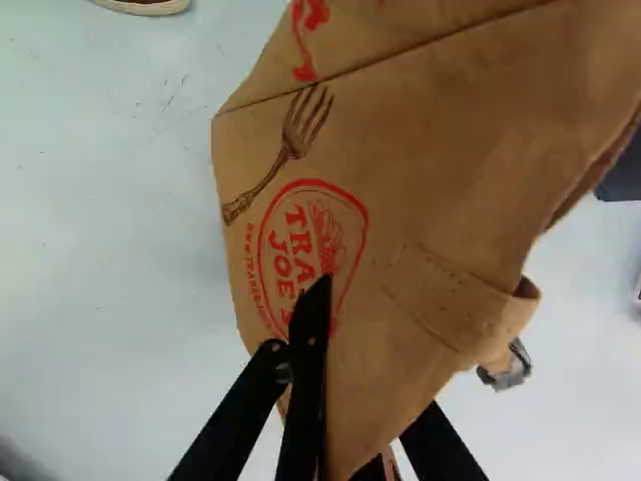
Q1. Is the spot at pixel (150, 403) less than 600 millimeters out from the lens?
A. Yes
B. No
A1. A. Yes

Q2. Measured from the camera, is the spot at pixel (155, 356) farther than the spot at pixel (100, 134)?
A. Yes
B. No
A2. A. Yes

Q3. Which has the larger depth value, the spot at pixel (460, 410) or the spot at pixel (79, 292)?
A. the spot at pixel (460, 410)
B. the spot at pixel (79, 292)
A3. A. the spot at pixel (460, 410)

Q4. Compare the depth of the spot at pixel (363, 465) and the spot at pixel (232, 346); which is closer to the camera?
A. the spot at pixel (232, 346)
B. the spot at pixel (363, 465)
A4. B. the spot at pixel (363, 465)

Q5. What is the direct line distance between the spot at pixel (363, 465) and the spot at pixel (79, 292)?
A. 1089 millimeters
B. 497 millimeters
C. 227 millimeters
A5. B. 497 millimeters

